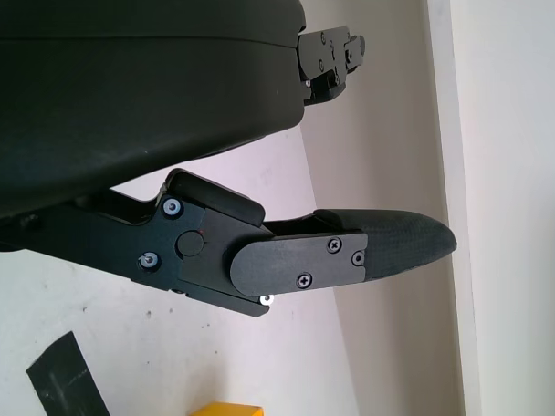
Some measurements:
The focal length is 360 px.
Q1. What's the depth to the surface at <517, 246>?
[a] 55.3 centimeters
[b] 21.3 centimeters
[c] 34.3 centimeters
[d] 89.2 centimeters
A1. a

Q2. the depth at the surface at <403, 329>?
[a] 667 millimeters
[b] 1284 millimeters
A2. a

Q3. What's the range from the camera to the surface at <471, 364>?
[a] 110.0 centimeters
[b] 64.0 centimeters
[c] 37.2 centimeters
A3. b

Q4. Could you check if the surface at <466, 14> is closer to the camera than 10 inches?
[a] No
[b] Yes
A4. a

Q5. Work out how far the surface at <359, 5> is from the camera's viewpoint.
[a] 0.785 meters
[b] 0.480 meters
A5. b

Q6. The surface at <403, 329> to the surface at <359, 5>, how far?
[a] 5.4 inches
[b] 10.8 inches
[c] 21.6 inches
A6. c

